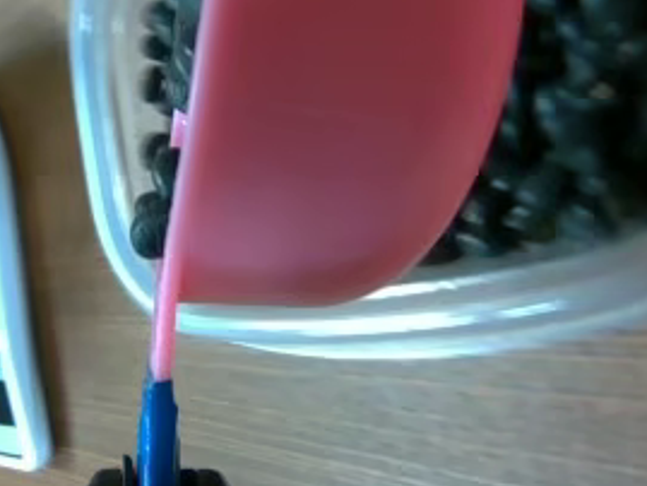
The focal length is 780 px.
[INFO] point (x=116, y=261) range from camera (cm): 20
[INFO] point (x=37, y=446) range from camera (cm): 36
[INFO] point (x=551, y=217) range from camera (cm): 15
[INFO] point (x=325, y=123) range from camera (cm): 9
